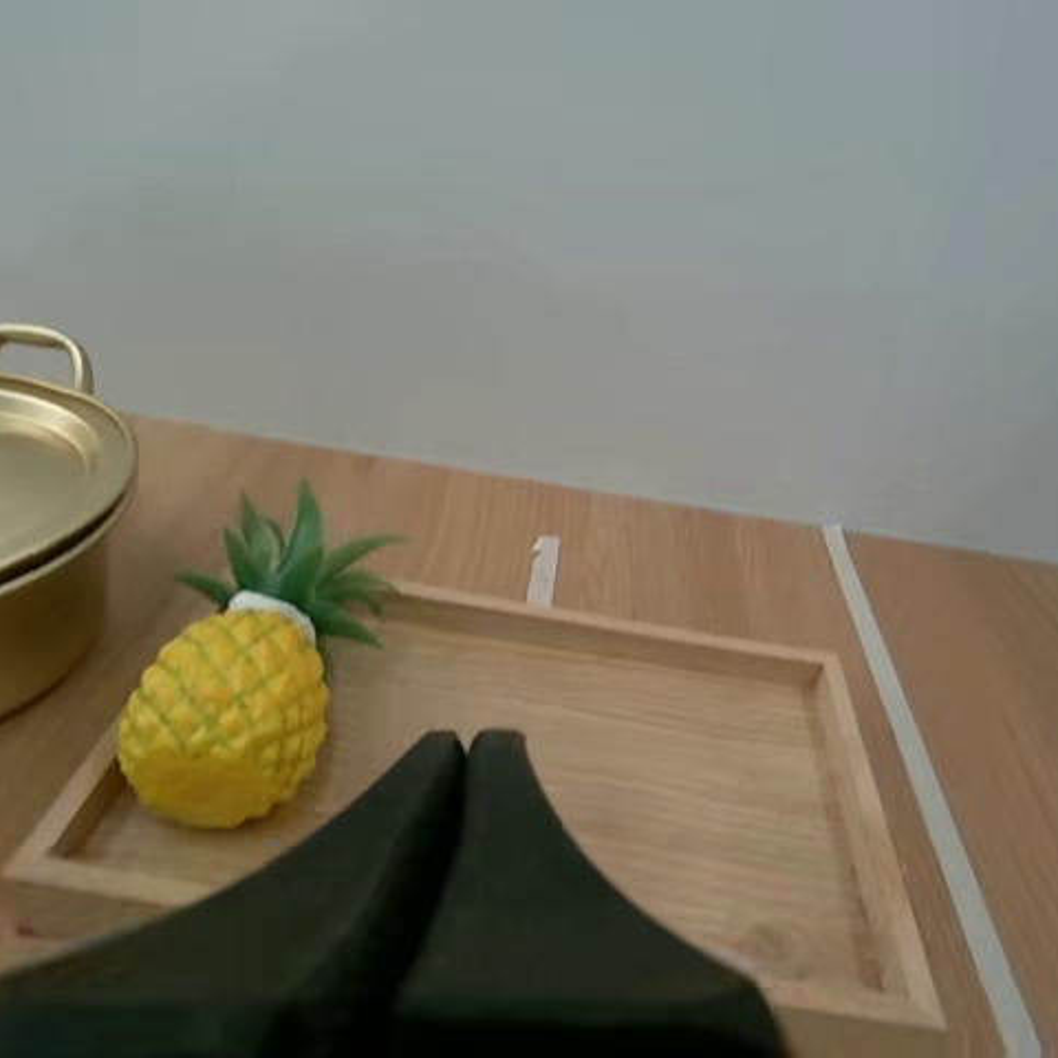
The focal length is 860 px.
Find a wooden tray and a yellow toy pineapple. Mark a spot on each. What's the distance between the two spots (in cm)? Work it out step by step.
Wooden tray: at (702, 759), depth ≈ 32.5 cm
Yellow toy pineapple: at (221, 732), depth ≈ 23.8 cm
Gap across the image ≈ 15.0 cm
Depth gap = 32.5 - 23.8 = 8.7 cm
Distance = √(gap across the image² + depth gap²) = √(15.0² + 8.7²) = 17.3 cm
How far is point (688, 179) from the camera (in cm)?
41.2
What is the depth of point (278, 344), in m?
0.470
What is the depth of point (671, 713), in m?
0.343
